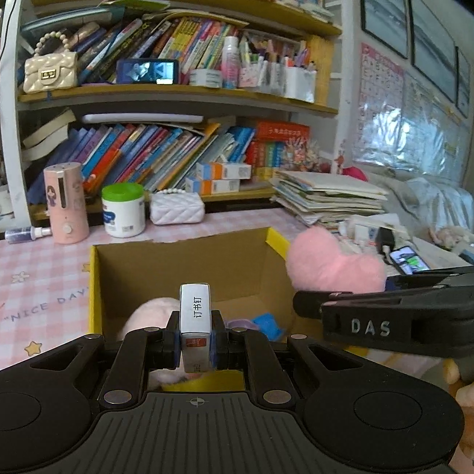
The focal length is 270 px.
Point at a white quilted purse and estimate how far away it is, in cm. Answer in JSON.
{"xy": [177, 208], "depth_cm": 62.2}
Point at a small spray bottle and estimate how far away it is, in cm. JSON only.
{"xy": [26, 233], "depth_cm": 53.6}
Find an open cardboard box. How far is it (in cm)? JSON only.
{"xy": [182, 263], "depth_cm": 35.6}
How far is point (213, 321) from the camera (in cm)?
12.7
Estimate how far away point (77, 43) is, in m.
0.456
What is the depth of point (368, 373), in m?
0.062
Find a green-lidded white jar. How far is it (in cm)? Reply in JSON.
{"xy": [123, 209], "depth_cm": 54.7}
